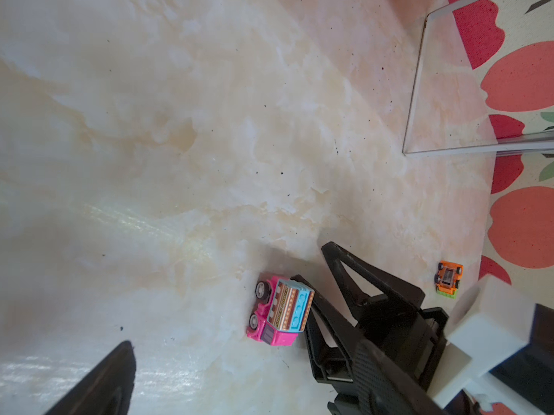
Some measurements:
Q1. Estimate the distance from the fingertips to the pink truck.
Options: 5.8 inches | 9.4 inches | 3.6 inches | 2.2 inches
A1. 3.6 inches

